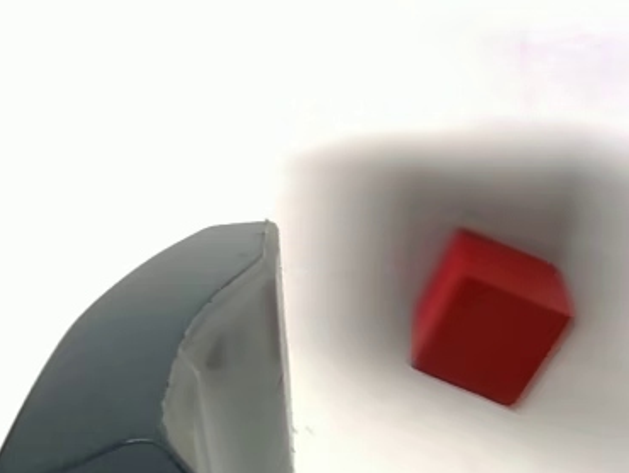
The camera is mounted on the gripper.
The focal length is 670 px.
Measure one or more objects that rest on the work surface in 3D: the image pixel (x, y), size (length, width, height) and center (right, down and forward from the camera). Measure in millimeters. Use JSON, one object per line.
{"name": "red cube", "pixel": [490, 313], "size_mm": [41, 41, 39], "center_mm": [59, 25, 237]}

